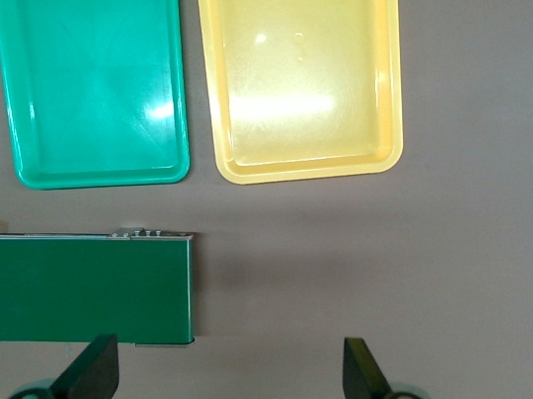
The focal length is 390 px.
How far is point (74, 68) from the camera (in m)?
0.551
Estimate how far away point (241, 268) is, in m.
0.593
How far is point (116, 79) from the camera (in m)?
0.553
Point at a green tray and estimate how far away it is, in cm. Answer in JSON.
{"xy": [88, 36], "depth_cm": 54.4}
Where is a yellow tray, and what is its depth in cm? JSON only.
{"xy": [302, 57], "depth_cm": 54.6}
